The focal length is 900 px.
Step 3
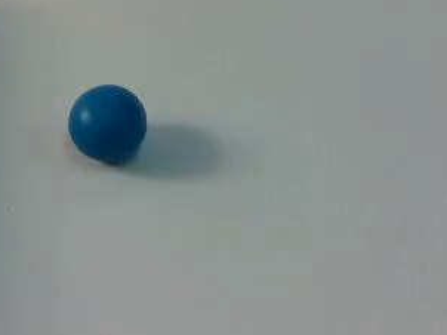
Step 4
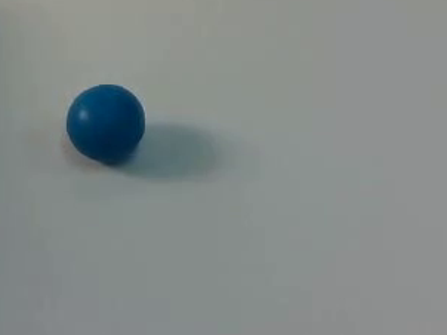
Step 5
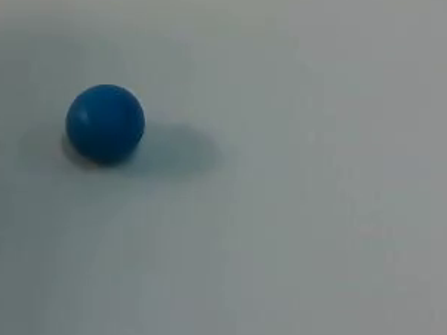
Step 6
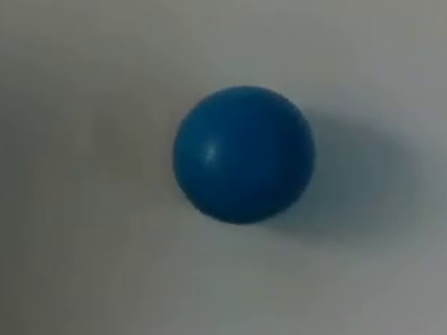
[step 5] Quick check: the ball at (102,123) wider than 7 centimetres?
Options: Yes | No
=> No
